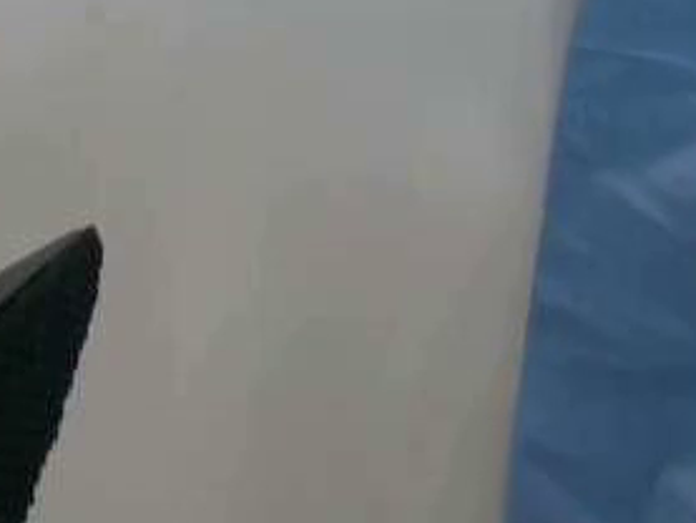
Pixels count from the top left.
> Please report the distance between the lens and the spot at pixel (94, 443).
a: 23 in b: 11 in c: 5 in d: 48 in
a
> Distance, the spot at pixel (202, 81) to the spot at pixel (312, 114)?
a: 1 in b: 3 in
b
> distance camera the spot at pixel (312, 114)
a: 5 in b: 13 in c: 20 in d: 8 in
c
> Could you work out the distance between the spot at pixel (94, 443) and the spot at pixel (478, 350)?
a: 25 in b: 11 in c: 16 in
b
